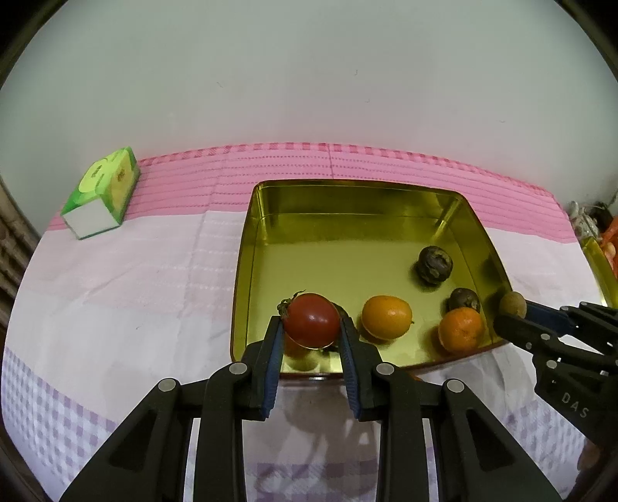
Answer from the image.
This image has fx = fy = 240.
please estimate depth for the spot at (269, 304)
[A] 0.104 metres [B] 0.054 metres [C] 0.380 metres [D] 0.199 metres
[D]

Who is nearer to the camera, the spot at (364, 144) or the spot at (150, 383)?
[A] the spot at (150, 383) [B] the spot at (364, 144)
[A]

Find the distance between the spot at (455, 343) and the camera.
[A] 0.237 metres [B] 0.155 metres [C] 0.555 metres [D] 0.363 metres
[B]

Estimate depth: the spot at (197, 288).
[A] 0.204 metres [B] 0.101 metres
[A]

Tell me the distance from the viewpoint to the spot at (163, 166).
[A] 0.183 metres [B] 0.568 metres [C] 0.322 metres
[C]

Calculate the distance from the spot at (418, 167) to the spot at (364, 144).
[A] 0.095 metres [B] 0.146 metres
[A]

How far off is the spot at (418, 167) from whoever took this picture?
[A] 0.182 metres [B] 0.101 metres [C] 0.595 metres [D] 0.329 metres
[D]

